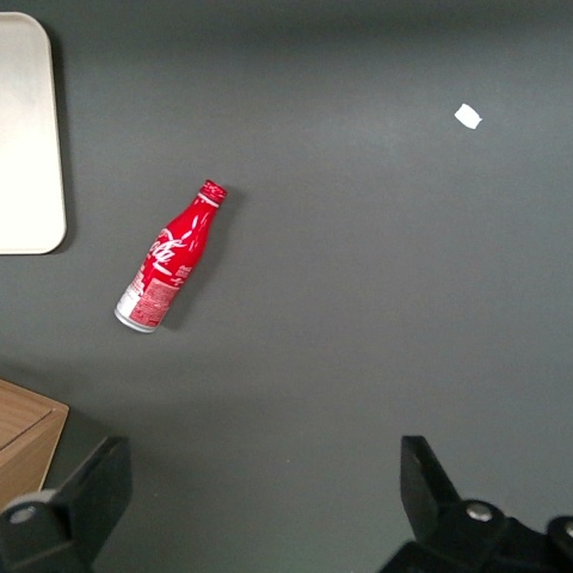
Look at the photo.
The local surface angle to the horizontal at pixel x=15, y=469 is 89 degrees.
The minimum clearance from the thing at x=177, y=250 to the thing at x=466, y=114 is 0.278 m.
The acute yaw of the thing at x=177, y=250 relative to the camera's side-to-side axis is 56 degrees.
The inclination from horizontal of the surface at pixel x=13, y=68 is 1 degree.
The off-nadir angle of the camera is 8 degrees.
